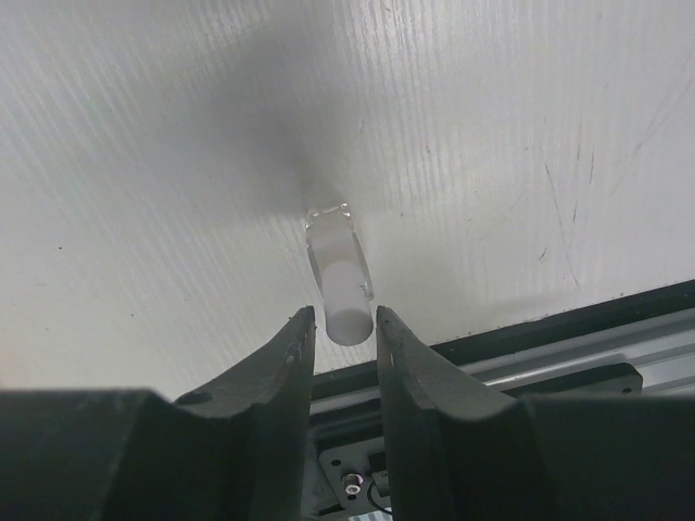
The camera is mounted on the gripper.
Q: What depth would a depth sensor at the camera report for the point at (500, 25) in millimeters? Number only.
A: 153
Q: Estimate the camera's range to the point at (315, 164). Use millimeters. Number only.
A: 173
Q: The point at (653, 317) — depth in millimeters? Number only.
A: 235
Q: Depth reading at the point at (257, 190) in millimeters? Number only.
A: 177
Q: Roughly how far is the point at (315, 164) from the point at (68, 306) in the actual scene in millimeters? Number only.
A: 135
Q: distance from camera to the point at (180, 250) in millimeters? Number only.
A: 188
